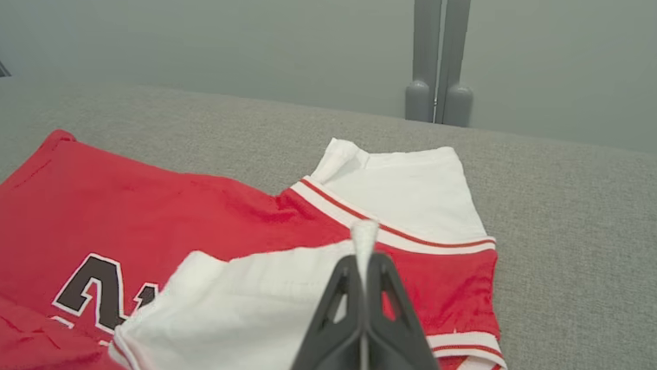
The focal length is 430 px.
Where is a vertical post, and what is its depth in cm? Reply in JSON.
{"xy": [437, 16], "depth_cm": 59.9}
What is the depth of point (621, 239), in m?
0.307
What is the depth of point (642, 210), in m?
0.326
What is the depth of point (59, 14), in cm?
80.6
